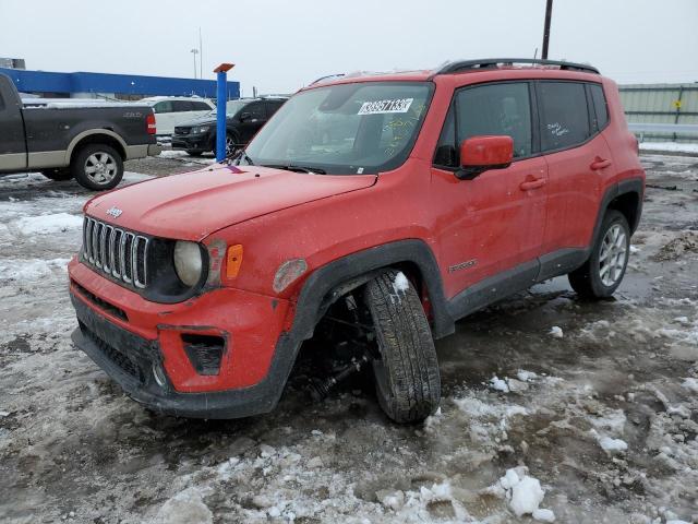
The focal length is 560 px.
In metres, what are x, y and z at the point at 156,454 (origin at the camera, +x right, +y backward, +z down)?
(-0.92, -2.69, 0.92)

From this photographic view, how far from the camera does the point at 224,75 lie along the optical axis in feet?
31.3

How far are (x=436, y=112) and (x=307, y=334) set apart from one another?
1493 millimetres

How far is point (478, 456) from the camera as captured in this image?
2666 millimetres

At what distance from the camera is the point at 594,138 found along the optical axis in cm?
427

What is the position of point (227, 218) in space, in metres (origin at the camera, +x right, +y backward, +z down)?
(-0.52, -2.42, -0.18)

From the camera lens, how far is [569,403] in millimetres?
3180

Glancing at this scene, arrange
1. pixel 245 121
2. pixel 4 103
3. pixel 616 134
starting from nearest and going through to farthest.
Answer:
pixel 616 134 → pixel 4 103 → pixel 245 121

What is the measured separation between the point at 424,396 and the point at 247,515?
999 millimetres

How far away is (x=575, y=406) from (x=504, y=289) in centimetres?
79

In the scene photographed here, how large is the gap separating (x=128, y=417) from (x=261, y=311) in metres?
1.18

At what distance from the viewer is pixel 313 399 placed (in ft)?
10.2

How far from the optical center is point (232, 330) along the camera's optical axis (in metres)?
2.33

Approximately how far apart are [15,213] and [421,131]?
24.2ft

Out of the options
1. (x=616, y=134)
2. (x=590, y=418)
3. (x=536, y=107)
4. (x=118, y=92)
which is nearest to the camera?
(x=590, y=418)

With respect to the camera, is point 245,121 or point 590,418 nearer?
point 590,418

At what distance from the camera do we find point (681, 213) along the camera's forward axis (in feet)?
28.8

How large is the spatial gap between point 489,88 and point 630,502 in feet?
7.85

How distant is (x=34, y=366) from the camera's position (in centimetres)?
358

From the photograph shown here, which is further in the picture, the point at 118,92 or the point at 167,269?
the point at 118,92

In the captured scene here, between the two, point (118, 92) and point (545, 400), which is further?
point (118, 92)

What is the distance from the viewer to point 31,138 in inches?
365

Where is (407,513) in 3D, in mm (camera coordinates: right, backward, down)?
(238, -2305, 1027)
